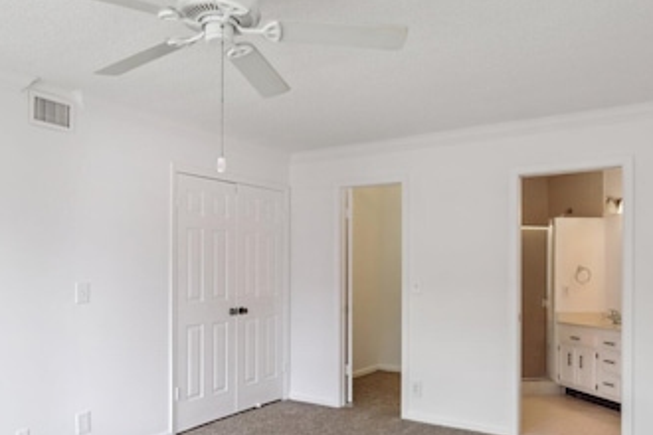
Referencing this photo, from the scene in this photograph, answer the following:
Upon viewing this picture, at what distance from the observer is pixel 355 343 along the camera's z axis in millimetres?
6694

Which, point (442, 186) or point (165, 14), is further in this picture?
point (442, 186)

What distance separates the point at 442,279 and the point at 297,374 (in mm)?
1671

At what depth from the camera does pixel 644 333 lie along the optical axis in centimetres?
397

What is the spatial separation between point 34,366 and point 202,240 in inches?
64.8

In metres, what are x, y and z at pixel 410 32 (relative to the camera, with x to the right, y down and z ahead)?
(0.36, -0.82, 2.74)

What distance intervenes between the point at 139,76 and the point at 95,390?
1.99 meters

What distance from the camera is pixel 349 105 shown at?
12.9 feet

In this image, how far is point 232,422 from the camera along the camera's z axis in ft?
14.9

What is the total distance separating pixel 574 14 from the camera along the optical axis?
2.63 metres

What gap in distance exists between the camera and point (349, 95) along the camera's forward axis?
146 inches

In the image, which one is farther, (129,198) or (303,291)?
(303,291)

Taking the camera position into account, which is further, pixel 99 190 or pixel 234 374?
pixel 234 374

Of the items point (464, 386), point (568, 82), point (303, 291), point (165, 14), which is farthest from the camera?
point (303, 291)

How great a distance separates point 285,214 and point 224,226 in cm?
83

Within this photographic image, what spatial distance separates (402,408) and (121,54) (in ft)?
11.5

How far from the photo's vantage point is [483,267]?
14.9ft

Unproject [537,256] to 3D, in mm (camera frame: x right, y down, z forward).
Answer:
(2158, 427, 6205)

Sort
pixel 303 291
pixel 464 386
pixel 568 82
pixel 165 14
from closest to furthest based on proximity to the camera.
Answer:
pixel 165 14
pixel 568 82
pixel 464 386
pixel 303 291

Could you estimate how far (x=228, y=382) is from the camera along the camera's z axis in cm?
469

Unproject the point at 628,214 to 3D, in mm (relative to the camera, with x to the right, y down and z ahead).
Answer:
(1999, 1, 4079)

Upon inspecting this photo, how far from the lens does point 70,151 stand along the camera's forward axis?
353 centimetres

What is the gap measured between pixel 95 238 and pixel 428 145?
268 cm
